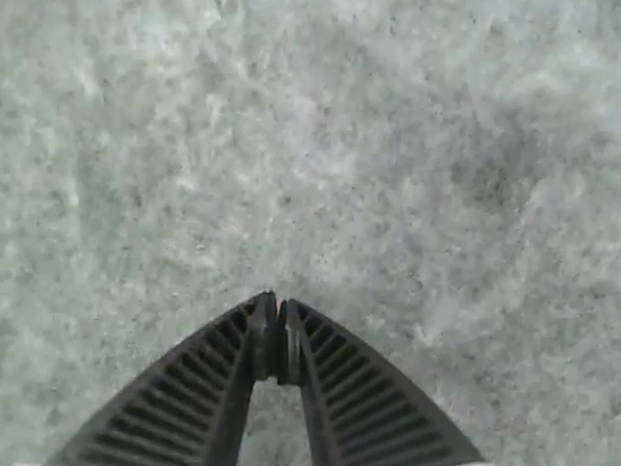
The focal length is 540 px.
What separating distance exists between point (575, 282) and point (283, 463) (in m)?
0.09

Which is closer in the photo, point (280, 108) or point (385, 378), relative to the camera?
point (385, 378)

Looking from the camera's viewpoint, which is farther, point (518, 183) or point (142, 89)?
point (518, 183)

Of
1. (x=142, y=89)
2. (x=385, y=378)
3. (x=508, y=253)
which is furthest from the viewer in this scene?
(x=508, y=253)

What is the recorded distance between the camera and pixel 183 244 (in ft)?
0.42

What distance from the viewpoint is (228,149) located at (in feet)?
0.42

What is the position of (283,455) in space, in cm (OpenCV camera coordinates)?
(-0.6, 5.4, 13.2)

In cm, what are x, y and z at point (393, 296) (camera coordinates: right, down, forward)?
(2.1, 1.6, 13.9)

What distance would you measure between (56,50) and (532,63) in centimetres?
12.0

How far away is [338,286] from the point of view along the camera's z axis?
135 millimetres

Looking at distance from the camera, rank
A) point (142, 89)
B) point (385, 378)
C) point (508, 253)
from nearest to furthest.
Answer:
point (385, 378), point (142, 89), point (508, 253)

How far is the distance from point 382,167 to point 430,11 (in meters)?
0.04

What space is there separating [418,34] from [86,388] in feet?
0.39

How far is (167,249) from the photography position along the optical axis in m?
0.13

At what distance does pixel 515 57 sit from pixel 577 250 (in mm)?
56

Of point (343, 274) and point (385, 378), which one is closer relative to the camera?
point (385, 378)

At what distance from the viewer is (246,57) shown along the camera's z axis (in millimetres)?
129

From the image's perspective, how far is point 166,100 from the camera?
12.5 cm

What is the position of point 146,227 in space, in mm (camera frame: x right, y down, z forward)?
(-38, -1, 125)

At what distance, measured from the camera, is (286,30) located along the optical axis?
13.1 cm

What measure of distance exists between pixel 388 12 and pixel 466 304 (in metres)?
0.08

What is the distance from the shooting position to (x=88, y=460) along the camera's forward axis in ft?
0.26

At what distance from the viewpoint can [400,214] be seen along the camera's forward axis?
13.8 centimetres
